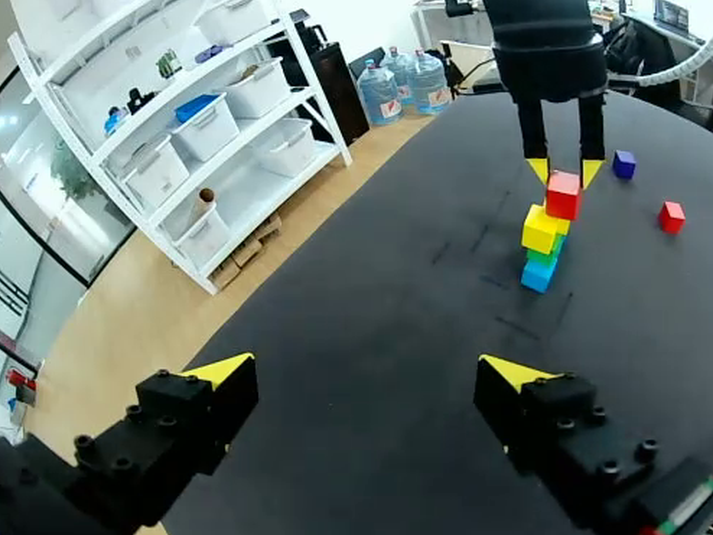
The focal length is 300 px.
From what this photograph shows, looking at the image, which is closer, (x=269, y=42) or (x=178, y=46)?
(x=178, y=46)

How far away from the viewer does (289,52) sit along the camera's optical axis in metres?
1.319

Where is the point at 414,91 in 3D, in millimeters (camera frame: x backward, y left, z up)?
(-1719, -379, 1145)

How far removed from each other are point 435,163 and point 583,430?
460 mm

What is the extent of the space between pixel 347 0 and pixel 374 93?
79.5 cm

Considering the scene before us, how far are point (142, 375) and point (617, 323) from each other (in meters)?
1.916

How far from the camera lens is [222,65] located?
4.340 ft

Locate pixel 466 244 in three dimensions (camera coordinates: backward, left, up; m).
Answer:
(-0.352, -0.134, 0.027)

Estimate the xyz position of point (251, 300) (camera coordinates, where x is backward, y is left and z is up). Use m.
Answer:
(-0.406, 0.146, -0.048)

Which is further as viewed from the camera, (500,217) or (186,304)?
(186,304)

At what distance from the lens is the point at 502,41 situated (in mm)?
129

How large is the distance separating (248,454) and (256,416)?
4.9 cm

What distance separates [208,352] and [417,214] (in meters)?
0.349

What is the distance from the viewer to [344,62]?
153.7 centimetres

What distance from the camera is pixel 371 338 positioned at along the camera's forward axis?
1.059 ft

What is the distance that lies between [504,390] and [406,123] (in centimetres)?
203.4

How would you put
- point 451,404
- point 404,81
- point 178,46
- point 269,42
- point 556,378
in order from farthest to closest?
point 404,81
point 269,42
point 178,46
point 451,404
point 556,378

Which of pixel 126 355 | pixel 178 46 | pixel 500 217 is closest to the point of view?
pixel 500 217

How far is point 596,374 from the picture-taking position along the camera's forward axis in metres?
0.213

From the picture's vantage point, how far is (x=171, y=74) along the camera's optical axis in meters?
0.965

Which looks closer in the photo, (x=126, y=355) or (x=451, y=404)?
(x=451, y=404)

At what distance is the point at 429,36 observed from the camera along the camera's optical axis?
6.409ft

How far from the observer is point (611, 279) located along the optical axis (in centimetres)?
25.6
